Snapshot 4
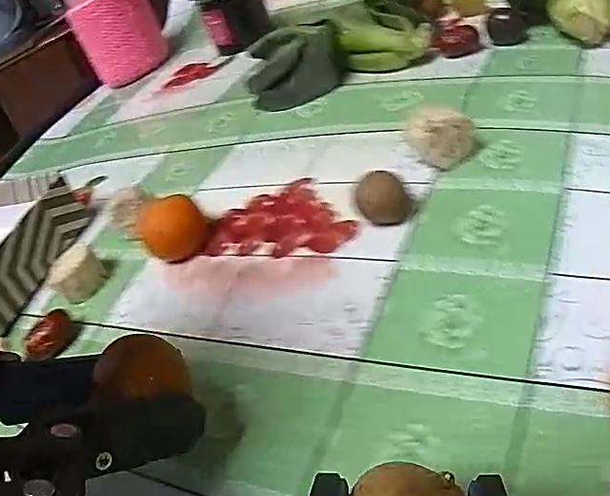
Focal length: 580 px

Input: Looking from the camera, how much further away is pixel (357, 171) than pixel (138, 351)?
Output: That's about 11.0 cm.
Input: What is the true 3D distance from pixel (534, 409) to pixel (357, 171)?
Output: They're about 15.4 cm apart.
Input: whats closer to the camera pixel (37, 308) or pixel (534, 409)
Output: Closer: pixel (534, 409)
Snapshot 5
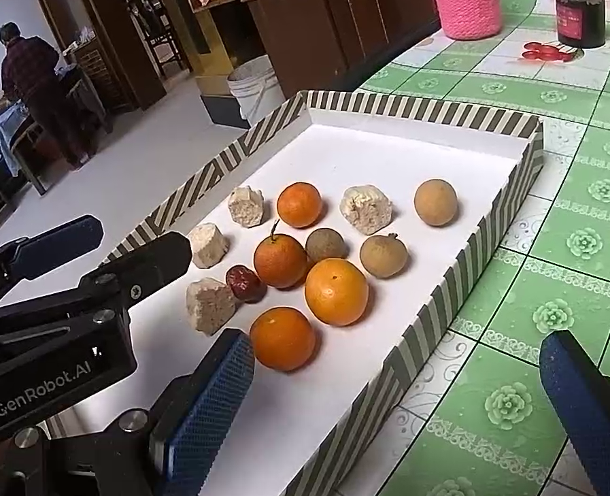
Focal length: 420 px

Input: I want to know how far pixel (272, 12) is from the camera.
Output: About 146.6 cm.
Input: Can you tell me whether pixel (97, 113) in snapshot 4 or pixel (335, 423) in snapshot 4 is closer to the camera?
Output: Pixel (335, 423) in snapshot 4 is closer.
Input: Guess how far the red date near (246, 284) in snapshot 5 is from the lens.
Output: Roughly 24.9 cm.
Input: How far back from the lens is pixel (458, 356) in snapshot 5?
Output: Somewhere near 18.2 cm.
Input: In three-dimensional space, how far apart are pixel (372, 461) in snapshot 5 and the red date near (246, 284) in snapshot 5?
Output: Roughly 12.7 cm in a straight line.
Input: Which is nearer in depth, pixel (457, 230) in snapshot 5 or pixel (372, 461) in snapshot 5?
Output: Going with pixel (372, 461) in snapshot 5.
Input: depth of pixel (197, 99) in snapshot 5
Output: It's roughly 305.5 cm from the lens.
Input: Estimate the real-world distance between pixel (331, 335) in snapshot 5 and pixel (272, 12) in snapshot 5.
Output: About 158.8 cm.
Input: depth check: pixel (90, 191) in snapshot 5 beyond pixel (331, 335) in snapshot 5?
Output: yes
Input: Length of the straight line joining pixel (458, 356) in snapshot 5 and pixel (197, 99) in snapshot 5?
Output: Close to 324.5 cm.
